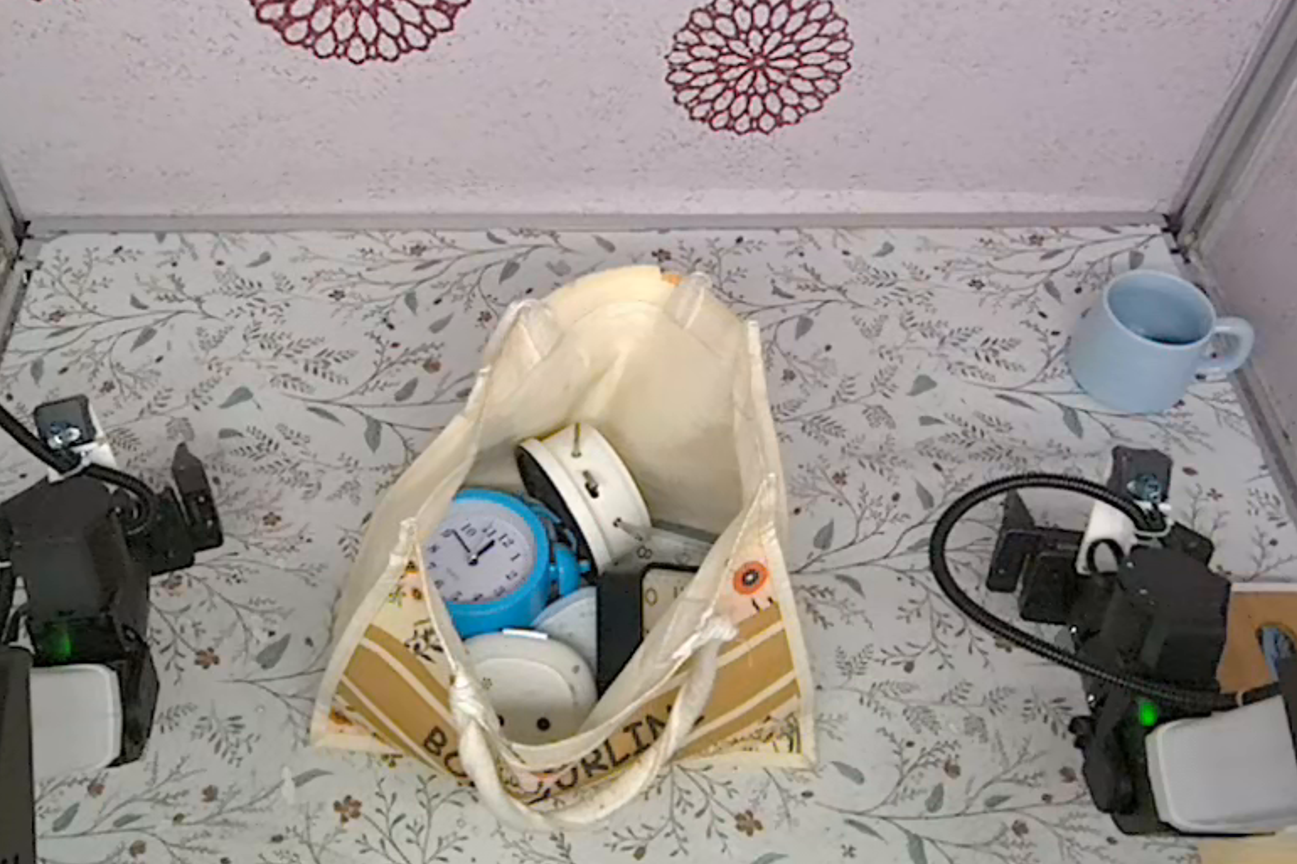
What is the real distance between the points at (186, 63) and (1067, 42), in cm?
79.4
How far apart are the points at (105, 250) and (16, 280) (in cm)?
9.4
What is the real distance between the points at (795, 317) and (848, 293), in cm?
5.9
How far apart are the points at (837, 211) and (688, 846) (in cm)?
66.8
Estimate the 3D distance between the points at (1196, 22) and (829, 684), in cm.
67.6
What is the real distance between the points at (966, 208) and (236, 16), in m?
0.738
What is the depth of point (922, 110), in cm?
118.4
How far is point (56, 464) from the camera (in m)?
0.788
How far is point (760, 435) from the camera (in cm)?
84.8
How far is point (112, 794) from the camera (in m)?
0.883
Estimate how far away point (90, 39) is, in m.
1.110
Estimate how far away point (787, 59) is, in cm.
114.7
